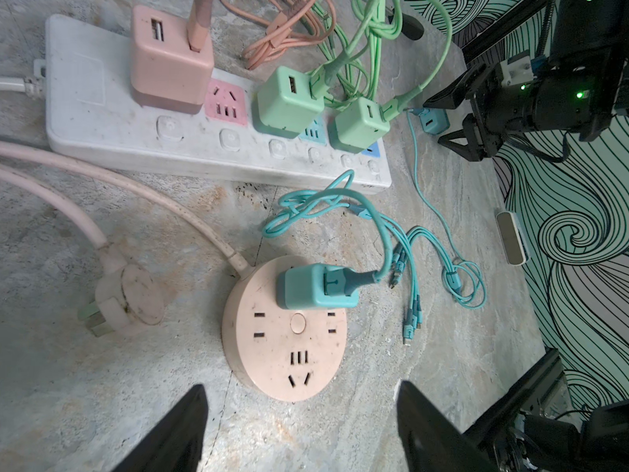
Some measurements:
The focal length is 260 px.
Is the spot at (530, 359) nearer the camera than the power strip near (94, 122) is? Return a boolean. false
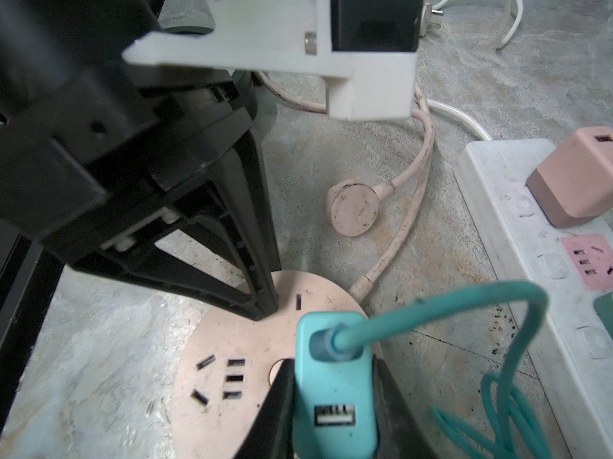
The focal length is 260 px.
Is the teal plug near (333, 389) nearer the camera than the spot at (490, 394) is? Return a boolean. true
